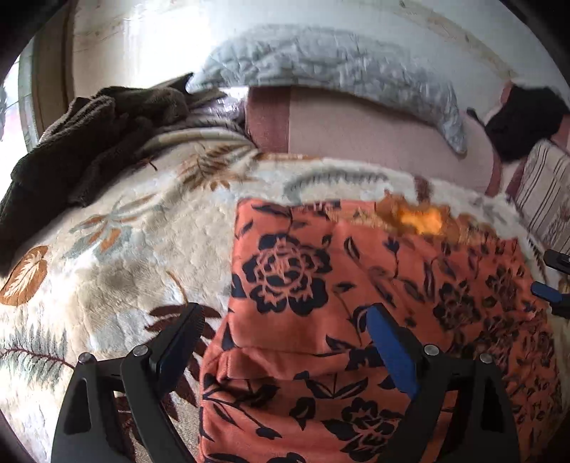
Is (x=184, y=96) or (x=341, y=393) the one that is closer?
(x=341, y=393)

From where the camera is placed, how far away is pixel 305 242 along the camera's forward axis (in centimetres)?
19.3

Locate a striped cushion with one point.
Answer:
[549,192]

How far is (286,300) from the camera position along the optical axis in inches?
5.91

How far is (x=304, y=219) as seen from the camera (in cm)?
22.2

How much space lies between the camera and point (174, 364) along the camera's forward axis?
69 millimetres

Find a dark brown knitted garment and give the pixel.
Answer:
(89, 135)

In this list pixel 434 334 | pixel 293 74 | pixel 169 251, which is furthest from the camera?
pixel 293 74

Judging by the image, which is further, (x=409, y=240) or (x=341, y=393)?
(x=409, y=240)

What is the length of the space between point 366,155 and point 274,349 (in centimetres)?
45.5

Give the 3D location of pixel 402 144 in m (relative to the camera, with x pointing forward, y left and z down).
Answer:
(0.413, -0.275, -0.231)

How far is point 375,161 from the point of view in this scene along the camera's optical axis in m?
0.446

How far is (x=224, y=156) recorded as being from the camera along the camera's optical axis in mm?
362

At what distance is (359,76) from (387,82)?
5.7 cm

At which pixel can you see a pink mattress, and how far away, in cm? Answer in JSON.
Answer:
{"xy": [374, 132], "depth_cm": 40.6}

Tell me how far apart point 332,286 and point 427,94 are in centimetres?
44.8

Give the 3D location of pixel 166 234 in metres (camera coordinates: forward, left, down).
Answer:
(0.218, 0.130, -0.012)

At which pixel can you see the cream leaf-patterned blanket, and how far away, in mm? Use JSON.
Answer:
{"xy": [125, 249], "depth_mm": 182}

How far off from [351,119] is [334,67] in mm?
130

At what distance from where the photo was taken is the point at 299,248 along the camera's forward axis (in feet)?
0.605

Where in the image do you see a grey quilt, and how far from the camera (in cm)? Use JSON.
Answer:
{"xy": [338, 68], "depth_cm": 29.2}

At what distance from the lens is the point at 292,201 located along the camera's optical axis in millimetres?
286
